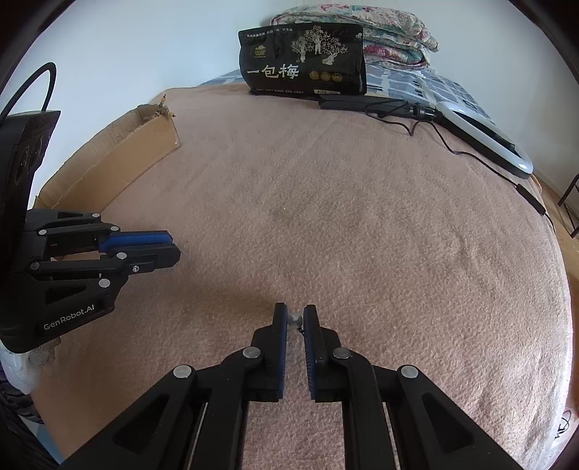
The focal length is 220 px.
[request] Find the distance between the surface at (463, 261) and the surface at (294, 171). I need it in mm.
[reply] The distance is about 181 millimetres.
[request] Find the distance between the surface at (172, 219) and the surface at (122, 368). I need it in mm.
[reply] The distance is about 141 millimetres.
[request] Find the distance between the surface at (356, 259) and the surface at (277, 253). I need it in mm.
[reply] The distance is about 57 millimetres.
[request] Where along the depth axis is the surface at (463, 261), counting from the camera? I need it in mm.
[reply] The surface at (463, 261) sits about 147 millimetres away.
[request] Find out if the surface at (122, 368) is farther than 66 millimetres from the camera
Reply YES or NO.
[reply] YES
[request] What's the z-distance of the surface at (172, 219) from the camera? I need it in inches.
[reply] I'd estimate 7.4 inches.
